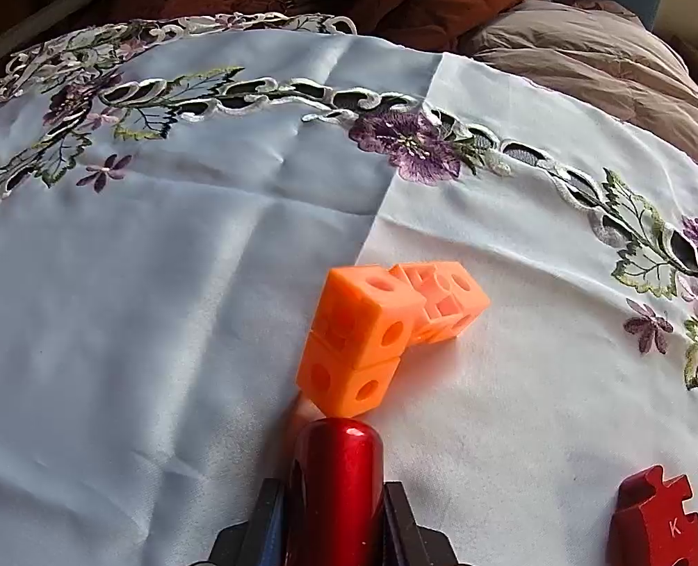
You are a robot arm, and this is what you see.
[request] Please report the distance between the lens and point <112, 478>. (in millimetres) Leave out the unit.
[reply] 104
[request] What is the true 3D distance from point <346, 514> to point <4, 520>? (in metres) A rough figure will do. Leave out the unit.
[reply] 0.11
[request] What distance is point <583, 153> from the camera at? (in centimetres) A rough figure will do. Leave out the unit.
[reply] 23
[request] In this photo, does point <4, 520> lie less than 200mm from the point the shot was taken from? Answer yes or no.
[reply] yes
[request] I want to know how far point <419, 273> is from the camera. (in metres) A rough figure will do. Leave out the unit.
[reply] 0.12
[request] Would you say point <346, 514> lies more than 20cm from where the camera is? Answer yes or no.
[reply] no
